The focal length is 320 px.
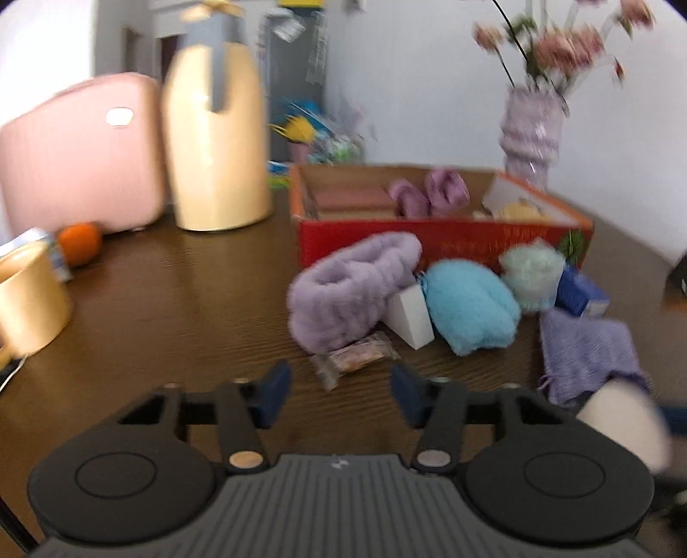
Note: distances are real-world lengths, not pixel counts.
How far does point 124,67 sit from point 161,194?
3.340m

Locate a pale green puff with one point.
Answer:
(533, 270)

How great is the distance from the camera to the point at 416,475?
54mm

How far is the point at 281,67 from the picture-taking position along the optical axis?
2.330 metres

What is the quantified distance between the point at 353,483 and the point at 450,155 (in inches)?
51.30

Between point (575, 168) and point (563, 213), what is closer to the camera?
point (563, 213)

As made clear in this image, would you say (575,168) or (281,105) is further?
(281,105)

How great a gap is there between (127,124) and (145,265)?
7.70 inches

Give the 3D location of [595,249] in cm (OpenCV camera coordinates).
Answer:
(40.4, -6.1, 39.2)

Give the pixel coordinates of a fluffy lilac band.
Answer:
(348, 292)

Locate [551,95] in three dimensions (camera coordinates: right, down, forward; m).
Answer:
(0.401, -0.367, 0.433)

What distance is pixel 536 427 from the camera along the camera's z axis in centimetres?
6.4

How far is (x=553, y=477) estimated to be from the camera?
1.79 inches

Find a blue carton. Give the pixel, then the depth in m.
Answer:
(579, 292), 0.245 m

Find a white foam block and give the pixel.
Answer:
(409, 315)

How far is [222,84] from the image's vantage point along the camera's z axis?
0.278 m

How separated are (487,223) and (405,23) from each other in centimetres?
154.0

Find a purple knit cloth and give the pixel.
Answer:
(588,353)

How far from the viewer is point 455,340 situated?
0.210 meters

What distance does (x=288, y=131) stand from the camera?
2400 millimetres

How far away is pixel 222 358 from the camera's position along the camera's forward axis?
0.210m

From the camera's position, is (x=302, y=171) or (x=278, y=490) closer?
(x=278, y=490)

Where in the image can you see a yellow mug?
(30,300)
